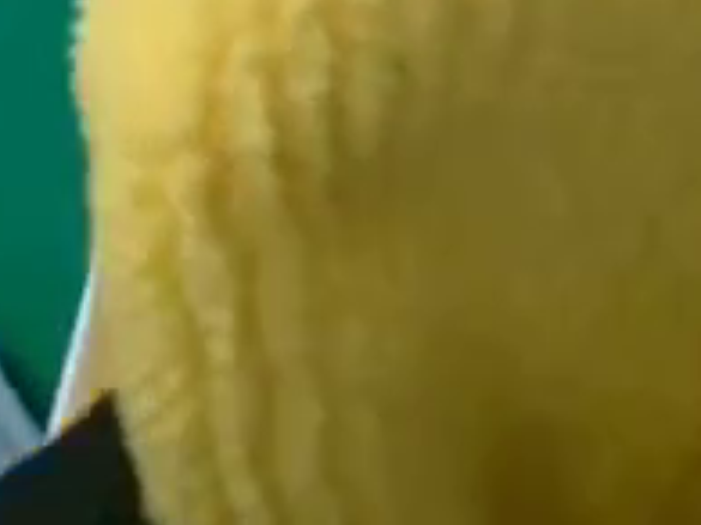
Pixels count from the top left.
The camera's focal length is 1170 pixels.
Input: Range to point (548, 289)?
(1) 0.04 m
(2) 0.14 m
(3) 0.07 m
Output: 3
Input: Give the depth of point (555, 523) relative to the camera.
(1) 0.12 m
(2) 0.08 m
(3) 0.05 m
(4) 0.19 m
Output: 2
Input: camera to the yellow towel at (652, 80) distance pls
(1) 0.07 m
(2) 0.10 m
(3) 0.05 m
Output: 1
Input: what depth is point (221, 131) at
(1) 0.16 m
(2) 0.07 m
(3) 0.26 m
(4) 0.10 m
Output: 2
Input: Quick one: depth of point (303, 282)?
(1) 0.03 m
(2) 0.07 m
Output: 2
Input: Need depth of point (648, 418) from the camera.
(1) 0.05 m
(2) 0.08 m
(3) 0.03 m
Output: 2
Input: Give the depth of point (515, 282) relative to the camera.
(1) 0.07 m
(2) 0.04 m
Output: 1
